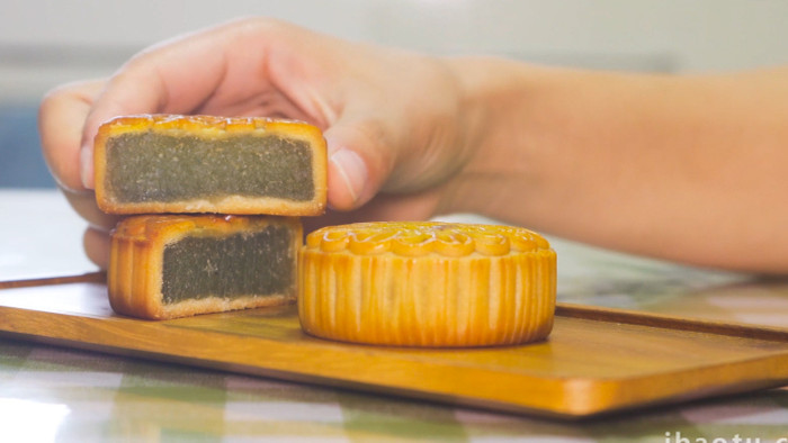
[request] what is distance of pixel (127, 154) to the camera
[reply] Approximately 39.1 cm
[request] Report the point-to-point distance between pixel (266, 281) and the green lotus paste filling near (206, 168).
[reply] Approximately 3.9 cm
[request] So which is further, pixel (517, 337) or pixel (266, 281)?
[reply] Pixel (266, 281)
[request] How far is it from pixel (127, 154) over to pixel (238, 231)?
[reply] Approximately 3.7 cm
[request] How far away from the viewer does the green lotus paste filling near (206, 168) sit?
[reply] Approximately 39.4 cm
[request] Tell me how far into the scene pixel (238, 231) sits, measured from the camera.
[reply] Approximately 40.3 cm
